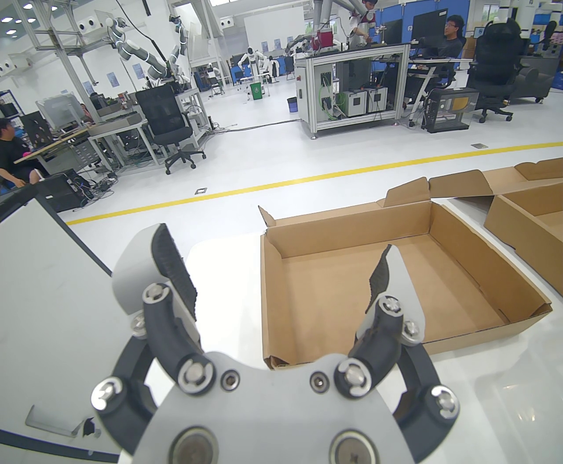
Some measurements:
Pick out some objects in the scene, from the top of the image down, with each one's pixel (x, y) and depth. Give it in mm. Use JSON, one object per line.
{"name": "black computer monitor", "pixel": [430, 26], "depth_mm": 2074}
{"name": "whiteboard", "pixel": [268, 27], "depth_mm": 5083}
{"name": "black computer monitor", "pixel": [393, 33], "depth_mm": 2623}
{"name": "white humanoid robot", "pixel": [254, 56], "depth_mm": 5595}
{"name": "white desk", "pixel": [432, 64], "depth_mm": 2178}
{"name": "metal workbench", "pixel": [306, 66], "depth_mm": 2470}
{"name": "green trash bin", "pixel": [256, 88], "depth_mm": 5442}
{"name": "blue trash bin", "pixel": [292, 102], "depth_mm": 3994}
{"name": "black office chair", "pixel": [168, 125], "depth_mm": 2796}
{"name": "black computer tower", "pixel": [66, 190], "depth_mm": 2513}
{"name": "brown cardboard box", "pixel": [316, 269], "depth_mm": 380}

